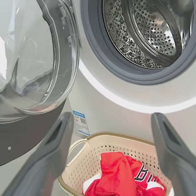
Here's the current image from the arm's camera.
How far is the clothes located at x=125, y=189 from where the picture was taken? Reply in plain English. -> I'd estimate 43.0 centimeters.
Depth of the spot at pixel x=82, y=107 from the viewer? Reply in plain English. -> It's about 66.8 centimeters away.
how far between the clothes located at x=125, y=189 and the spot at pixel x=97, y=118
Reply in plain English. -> About 26.2 centimeters, straight-line.
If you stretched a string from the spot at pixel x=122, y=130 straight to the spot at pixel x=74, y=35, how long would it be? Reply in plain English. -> About 29.8 centimeters.
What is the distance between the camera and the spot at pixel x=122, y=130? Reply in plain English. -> Somewhere near 59.3 centimeters.
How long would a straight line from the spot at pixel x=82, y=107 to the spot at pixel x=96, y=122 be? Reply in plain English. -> Estimated: 6.8 centimeters.
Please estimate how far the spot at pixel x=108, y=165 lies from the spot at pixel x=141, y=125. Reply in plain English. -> About 14.1 centimeters.
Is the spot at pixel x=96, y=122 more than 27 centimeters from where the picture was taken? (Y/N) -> Y.
